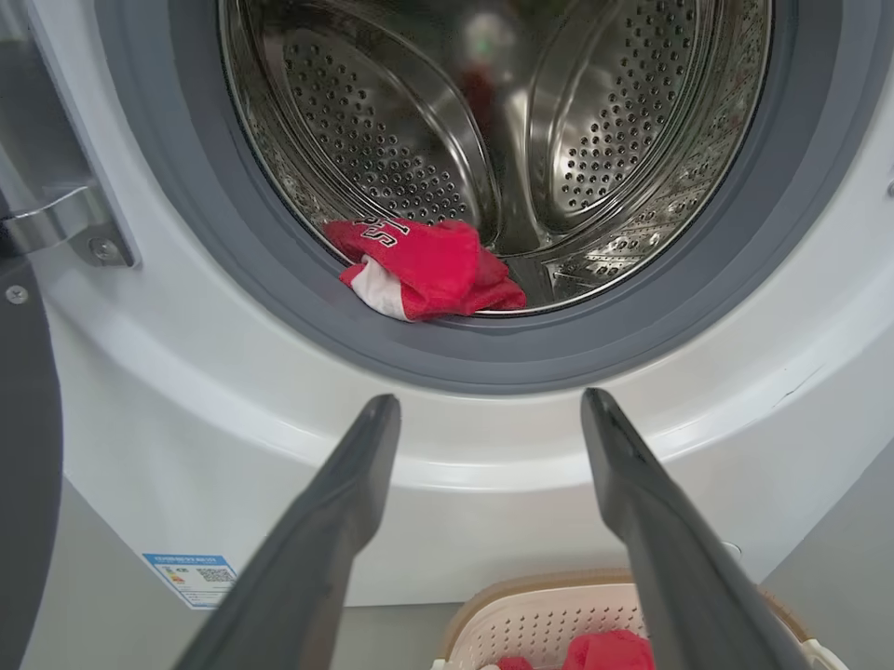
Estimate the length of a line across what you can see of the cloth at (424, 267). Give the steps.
Actual size ~ 6.5 cm
Opposite edges: (423, 223), (426, 318)
Size in the image = sqrt((426 - 423)**2 + (318 - 223)**2) = 95 px
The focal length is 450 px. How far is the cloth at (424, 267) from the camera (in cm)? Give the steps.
Depth = focal length * actual size / size in the image = 450 * 6.5 / 95 = 30.8 cm
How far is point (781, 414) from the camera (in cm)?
28.9
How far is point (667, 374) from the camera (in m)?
0.29
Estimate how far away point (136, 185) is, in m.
0.19
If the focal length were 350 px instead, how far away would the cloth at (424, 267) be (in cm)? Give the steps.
Depth = focal length * actual size / size in the image = 350 * 6.5 / 95 = 23.9 cm
